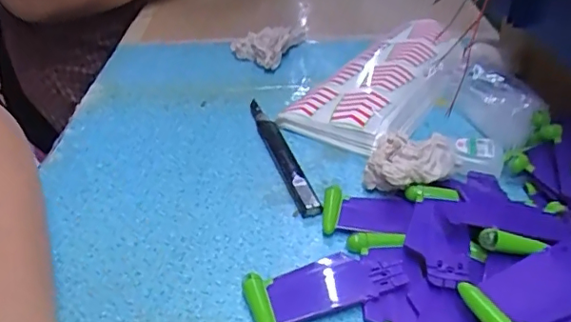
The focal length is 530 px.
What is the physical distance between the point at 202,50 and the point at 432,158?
1.095ft

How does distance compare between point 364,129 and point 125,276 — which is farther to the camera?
point 364,129

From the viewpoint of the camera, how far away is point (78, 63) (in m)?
0.703

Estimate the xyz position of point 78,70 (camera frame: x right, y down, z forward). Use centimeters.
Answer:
(-27.5, -11.9, 70.8)

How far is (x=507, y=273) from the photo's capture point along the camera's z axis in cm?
29.5

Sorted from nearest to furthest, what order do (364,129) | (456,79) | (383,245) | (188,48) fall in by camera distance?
(383,245) < (364,129) < (456,79) < (188,48)

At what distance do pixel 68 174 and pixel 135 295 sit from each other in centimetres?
13.9

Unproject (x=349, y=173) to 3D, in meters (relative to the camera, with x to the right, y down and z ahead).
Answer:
(0.048, 0.010, 0.402)

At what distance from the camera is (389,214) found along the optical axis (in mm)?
367

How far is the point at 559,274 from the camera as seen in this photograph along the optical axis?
0.972ft

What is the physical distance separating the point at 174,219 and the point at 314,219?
3.79 inches

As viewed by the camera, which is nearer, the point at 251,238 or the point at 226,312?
the point at 226,312

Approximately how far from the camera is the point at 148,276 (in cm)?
32.6

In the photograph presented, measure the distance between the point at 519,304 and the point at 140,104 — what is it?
355mm

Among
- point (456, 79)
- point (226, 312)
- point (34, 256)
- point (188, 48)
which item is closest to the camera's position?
point (34, 256)

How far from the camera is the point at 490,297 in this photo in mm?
282

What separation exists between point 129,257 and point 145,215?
40mm

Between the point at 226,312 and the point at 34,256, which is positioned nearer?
the point at 34,256

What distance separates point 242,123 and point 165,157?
0.073 meters

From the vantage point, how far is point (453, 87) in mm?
490

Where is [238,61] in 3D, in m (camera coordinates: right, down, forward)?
(-0.049, -0.104, 0.556)

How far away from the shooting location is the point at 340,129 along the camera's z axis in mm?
430

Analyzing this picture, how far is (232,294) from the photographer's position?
1.031ft
